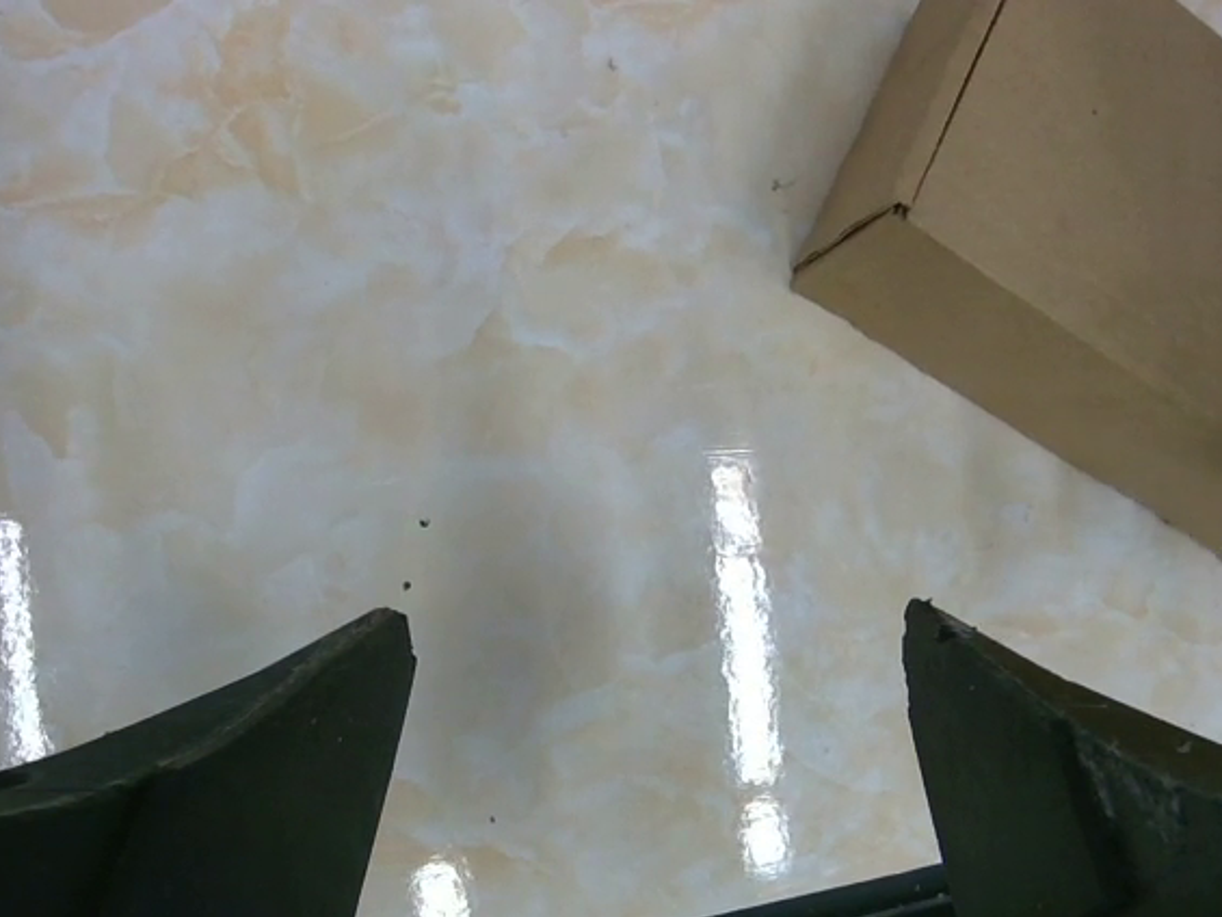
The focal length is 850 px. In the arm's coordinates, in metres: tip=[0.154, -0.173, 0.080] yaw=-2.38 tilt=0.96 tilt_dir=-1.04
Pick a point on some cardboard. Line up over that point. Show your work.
Cardboard: at (1076, 215)
Going straight down, the gripper lands at: (571, 608)
Error right in the image ≈ 0.110 m
Error up in the image ≈ 0.093 m
Image right, in the arm's axes = (cos(yaw), sin(yaw)) = (cos(-2.38), sin(-2.38)) = (-0.724, -0.690)
Image up, in the arm's axes = (-sin(yaw), cos(yaw)) = (0.690, -0.724)
Move = error right × image right + error up × image up = 0.110 × (-0.724, -0.690) + 0.093 × (0.690, -0.724) = (-0.015, -0.143) m
New position = tip + move = (0.154, -0.173) + (-0.015, -0.143) = (0.139, -0.316) m
Distance to move = √((-0.015)² + (-0.143)²) = 0.144 m
Lined up before the move (within 0.02 m)? 0.144 ≥ 0.02, so no
